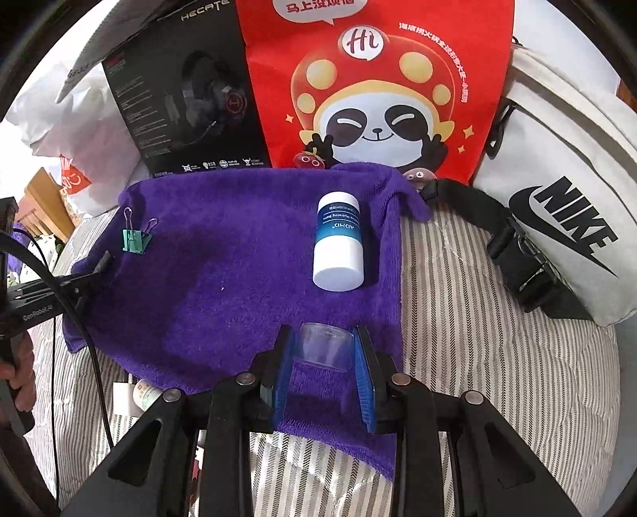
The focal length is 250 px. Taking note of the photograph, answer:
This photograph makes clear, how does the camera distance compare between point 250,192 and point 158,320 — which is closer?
point 158,320

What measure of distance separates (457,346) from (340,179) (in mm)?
172

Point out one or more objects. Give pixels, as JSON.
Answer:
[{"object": "small clear cup", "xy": [325, 346]}]

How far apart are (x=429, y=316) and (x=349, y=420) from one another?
0.098 meters

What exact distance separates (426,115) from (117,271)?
365mm

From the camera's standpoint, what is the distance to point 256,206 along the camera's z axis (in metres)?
0.237

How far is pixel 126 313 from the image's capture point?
7.29 inches

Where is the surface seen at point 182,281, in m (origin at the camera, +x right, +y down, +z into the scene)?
(-0.130, 0.010, 0.200)

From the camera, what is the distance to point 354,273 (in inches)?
6.31

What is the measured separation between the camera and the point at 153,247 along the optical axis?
0.745 ft

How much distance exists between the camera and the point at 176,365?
159mm

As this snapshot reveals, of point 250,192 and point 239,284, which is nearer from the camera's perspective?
point 239,284

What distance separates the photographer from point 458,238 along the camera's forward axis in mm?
213

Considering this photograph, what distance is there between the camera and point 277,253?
0.208 metres

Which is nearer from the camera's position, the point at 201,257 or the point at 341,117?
the point at 341,117

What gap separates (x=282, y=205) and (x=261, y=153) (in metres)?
0.083

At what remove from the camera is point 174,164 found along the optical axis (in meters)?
0.275

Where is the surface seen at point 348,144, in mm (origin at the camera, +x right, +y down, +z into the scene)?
(24, -119, 211)
